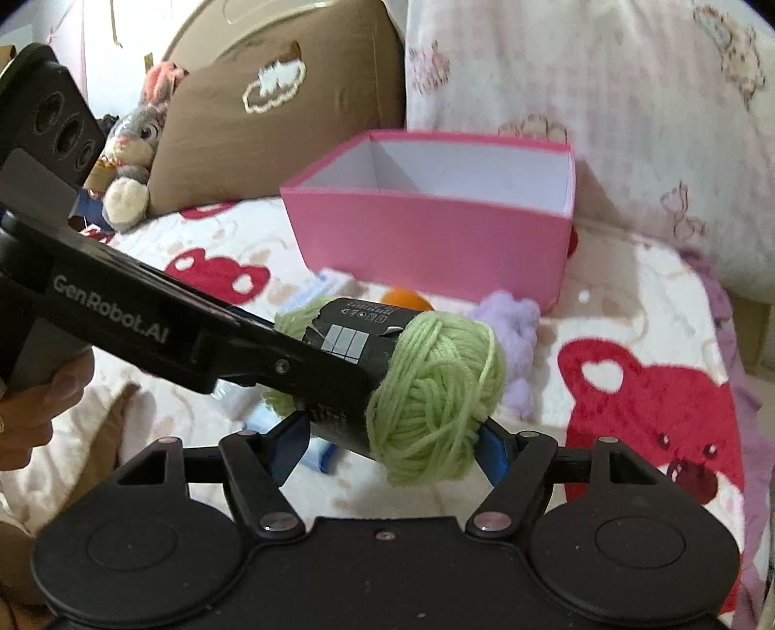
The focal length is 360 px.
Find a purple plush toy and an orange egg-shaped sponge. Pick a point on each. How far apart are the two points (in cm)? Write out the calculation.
Purple plush toy: at (512, 320), depth ≈ 27.3 cm
Orange egg-shaped sponge: at (402, 296), depth ≈ 31.4 cm
Offset in the image plane ≈ 8.9 cm
Depth offset = 31.4 − 27.3 = 4.1 cm
Total distance = √(offset in the image plane² + depth offset²) = √(8.9² + 4.1²) = 9.8 cm
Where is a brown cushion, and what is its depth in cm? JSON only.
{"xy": [219, 151], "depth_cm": 56.2}
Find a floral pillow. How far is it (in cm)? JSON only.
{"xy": [483, 70], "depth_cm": 35.0}
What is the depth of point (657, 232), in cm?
34.7
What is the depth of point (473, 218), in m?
0.27
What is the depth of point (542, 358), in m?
0.28
